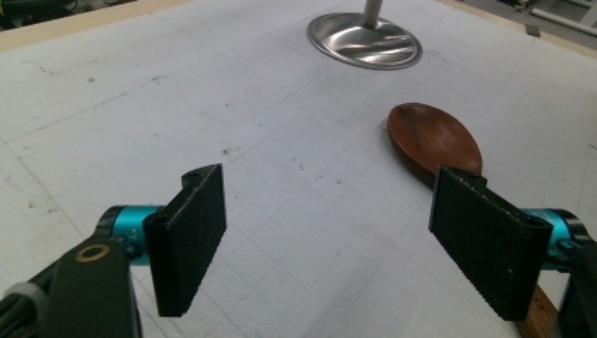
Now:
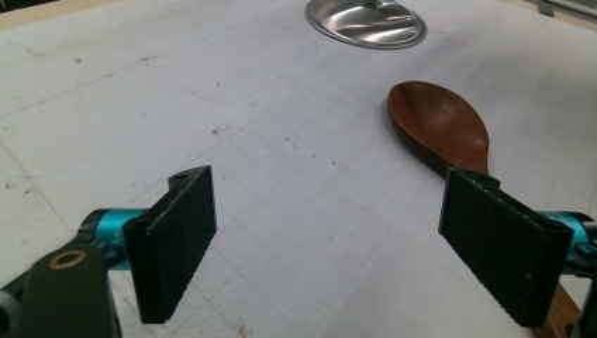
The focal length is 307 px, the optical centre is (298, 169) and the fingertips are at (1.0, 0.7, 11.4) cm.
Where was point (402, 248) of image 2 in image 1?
[403, 264]
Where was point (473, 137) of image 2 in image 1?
[467, 157]
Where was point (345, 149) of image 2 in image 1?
[349, 169]
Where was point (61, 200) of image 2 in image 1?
[83, 219]
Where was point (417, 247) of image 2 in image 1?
[418, 263]
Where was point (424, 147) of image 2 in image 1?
[422, 167]
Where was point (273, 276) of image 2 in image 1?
[286, 292]
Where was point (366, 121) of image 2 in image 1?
[368, 142]
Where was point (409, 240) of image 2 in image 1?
[410, 256]
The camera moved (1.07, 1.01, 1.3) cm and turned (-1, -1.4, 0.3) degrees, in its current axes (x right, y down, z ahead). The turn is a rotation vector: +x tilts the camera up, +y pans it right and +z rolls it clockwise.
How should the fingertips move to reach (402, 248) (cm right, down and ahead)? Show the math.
Same point in image 1: (403, 264)
Lens distortion: small, but there's too little parallax to triangulate reliably
Depth: about 17.7 cm
Right of the camera = (x - centre x) * depth / focal length = (402 - 298) * 17.7 / 307 = 6.0 cm
Down from the camera = (y - centre y) * depth / focal length = (248 - 169) * 17.7 / 307 = 4.6 cm
From the fingertips = (right, down, depth) - fingertips = (6.0, 4.6, 17.7) - (1.0, 0.7, 11.4) = (5.0, 3.9, 6.3) cm
Would the fingertips close on that exact spot? no
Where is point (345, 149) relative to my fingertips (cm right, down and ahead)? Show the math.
Same point in image 1: (349, 169)
Lens distortion: small
Without the rotation = (349, 169) rotated by (1, 1.4, -0.3) degrees = (357, 163)
Disparity in y = 163 - 149 = 14 px
Pixels from centre = 163 - 169 = -6 px
Depth = (focal length * move down - pixels from centre * move ahead) / disparity = (307 * 1.01 - (-6) * 1.3) / 14 = (310.07 - (-7.8)) / 14 = 317.87 / 14 = 22.7 cm
Right of the camera = (x - centre x) * depth / focal length = (345 - 298) * 22.7 / 307 = 3.5 cm
Down from the camera = (y - centre y) * depth / focal length = (149 - 169) * 22.7 / 307 = -1.5 cm
From the fingertips = (right, down, depth) - fingertips = (3.5, -1.5, 22.7) - (1.0, 0.7, 11.4) = (2.5, -2.2, 11.3) cm
Would the fingertips close on that exact spot? no
